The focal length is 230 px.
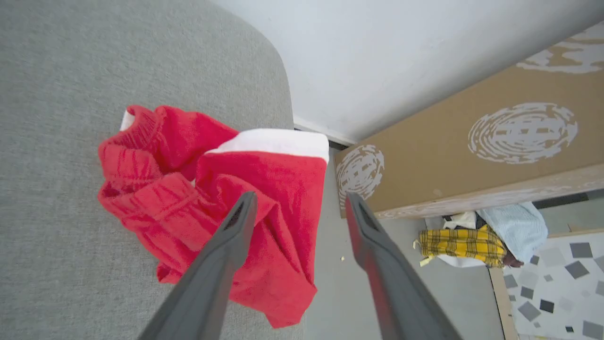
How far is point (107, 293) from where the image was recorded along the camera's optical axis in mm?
151

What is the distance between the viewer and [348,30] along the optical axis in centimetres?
46.6

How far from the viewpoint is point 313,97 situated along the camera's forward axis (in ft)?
2.075

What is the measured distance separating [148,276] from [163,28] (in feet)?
0.812

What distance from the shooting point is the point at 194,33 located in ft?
0.896

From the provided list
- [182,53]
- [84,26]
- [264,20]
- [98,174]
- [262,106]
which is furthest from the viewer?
[264,20]

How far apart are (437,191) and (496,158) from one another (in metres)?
0.134

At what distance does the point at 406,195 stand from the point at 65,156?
0.623 metres

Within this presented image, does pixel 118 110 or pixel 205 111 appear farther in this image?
pixel 205 111

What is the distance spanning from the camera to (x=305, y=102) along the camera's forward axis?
2.152 feet

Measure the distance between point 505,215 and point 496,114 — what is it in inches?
18.66

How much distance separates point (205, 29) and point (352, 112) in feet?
1.644

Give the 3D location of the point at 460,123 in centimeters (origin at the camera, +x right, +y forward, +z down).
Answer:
(37.1, 53.0, -10.6)

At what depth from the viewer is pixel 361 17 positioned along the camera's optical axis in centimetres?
44.2

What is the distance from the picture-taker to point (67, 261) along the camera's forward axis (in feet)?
0.467

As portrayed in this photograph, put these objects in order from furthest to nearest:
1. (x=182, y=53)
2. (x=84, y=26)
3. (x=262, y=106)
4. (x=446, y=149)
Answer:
(x=446, y=149) → (x=262, y=106) → (x=182, y=53) → (x=84, y=26)

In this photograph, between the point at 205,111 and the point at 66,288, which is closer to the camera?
the point at 66,288

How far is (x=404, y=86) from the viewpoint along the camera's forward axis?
601mm

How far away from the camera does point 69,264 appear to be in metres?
0.143

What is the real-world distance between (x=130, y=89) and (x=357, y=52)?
1.483ft

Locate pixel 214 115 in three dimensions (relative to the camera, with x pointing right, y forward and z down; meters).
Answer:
(-0.091, 0.247, -0.057)

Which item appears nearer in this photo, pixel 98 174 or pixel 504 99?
pixel 98 174

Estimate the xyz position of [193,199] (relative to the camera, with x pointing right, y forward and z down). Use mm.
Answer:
(-61, 132, 17)
